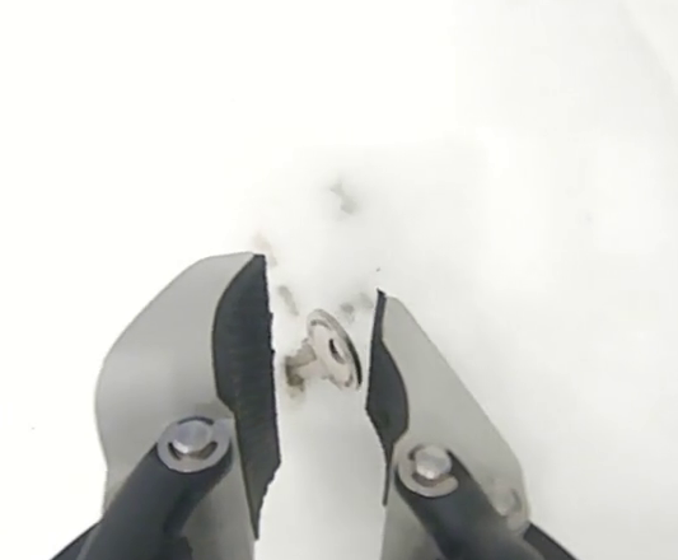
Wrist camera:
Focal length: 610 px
Question: am i right that point (45, 330) is further from camera than point (574, 56)
Write 1 for yes and 0 for no.
Answer: 1

Question: How much distance separates the camera from point (629, 278), in centimeters? Use a full sentence.
Answer: In this image, the depth of point (629, 278) is roughly 13.8 centimetres.

Question: Tell me the distance between point (462, 297) and point (629, 278). I need it in centimeters. Use a full sentence.
Answer: The vector from point (462, 297) to point (629, 278) has a length of 3.8 centimetres.

Question: Checking: how far is point (636, 486) from my camera right now, in centimeters? Use a full sentence.
Answer: Relative to the camera, point (636, 486) sits at a depth of 13.6 centimetres.

Question: Say the depth of point (462, 297). I need it in centimeters. Use a full sentence.
Answer: In this image, the depth of point (462, 297) is roughly 14.6 centimetres.

Question: From the camera, how far is point (299, 320), in centimeters? Use a full sentence.
Answer: The camera depth at point (299, 320) is 15.4 centimetres.

Question: Range to point (486, 108), in centimeters? Use a full sentence.
Answer: Point (486, 108) has a depth from the camera of 14.7 centimetres.

